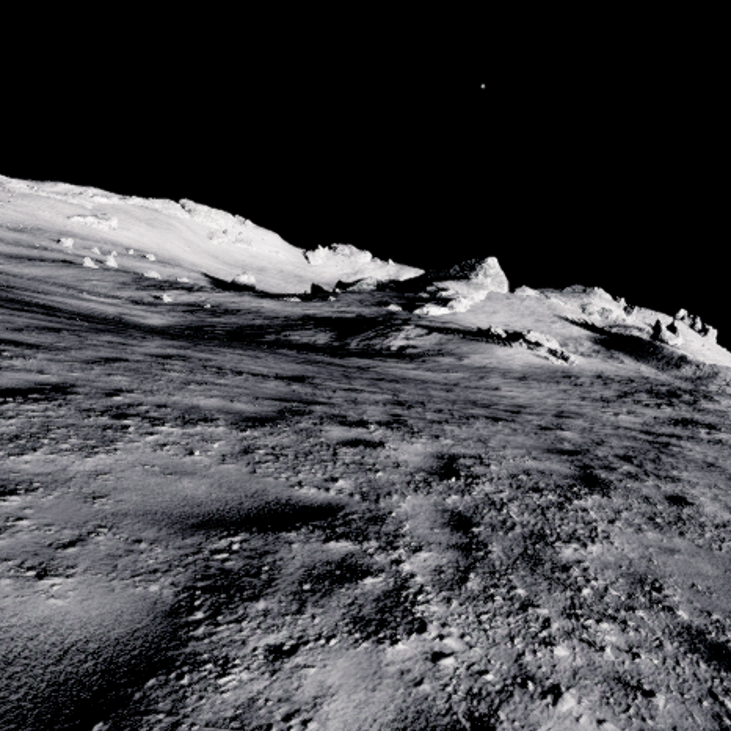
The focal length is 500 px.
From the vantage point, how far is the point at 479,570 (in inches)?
120

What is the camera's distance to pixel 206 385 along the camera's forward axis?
23.2 feet

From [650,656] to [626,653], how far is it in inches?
5.5

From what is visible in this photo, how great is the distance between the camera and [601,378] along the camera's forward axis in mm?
28614

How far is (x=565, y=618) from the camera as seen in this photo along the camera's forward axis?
2.65 meters

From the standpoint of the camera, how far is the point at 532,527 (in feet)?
13.1

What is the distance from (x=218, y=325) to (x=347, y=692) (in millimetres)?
33631

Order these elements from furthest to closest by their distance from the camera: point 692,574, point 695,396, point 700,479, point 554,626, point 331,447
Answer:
1. point 695,396
2. point 700,479
3. point 331,447
4. point 692,574
5. point 554,626

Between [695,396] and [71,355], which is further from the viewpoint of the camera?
[695,396]

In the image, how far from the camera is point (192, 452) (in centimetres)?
416

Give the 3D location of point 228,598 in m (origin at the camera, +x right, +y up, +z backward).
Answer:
(-0.62, -1.08, -2.32)

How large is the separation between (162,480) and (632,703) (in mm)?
3044

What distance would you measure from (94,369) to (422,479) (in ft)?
14.4

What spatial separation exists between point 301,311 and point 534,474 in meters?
45.2

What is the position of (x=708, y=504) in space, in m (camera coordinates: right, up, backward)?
(4.57, -1.86, -6.11)

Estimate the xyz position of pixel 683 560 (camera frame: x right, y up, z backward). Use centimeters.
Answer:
(269, -166, -387)

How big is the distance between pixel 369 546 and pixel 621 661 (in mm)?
1536

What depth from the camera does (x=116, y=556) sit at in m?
2.52

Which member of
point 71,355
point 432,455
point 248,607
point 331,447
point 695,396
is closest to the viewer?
point 248,607

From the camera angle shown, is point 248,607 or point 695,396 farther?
point 695,396

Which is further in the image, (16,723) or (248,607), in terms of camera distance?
(248,607)

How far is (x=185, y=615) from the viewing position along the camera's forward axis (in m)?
2.15

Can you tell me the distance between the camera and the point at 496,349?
32424mm
